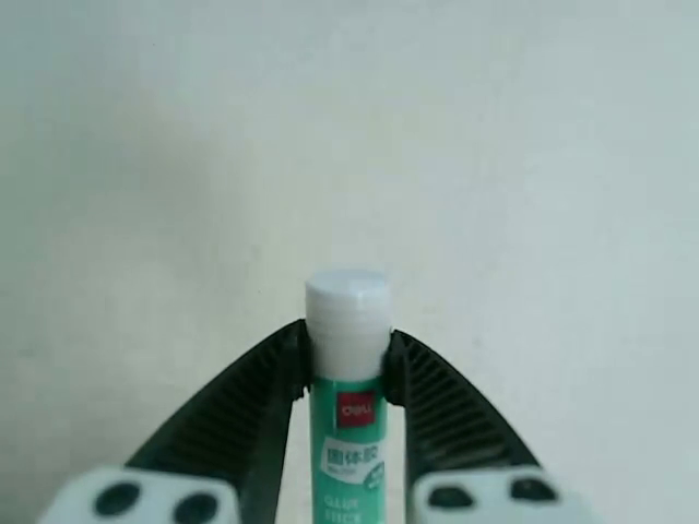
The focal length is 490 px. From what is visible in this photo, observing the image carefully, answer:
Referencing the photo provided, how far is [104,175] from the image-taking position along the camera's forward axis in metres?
0.246

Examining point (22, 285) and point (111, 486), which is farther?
point (22, 285)

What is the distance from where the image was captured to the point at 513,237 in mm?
276

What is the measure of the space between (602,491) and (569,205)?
0.164 m

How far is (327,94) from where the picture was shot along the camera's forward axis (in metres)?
0.261

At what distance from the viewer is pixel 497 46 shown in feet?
0.897

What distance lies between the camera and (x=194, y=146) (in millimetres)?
252

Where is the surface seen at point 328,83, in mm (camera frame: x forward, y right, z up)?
(261, -16, 95)

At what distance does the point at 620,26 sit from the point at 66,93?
30.2cm

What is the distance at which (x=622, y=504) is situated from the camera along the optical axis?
0.283 metres

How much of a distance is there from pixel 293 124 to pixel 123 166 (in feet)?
0.286

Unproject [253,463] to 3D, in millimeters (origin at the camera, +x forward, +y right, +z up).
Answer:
(85, -18, -34)

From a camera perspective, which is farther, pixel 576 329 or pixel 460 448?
pixel 576 329

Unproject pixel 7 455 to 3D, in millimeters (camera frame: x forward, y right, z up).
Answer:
(239, -172, -95)

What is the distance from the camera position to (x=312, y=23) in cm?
25.9

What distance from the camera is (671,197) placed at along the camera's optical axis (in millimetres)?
289

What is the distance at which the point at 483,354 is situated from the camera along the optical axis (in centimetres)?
27.3

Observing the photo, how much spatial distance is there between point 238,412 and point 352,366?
36 millimetres

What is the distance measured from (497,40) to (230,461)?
264mm

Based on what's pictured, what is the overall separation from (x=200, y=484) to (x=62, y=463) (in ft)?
0.718
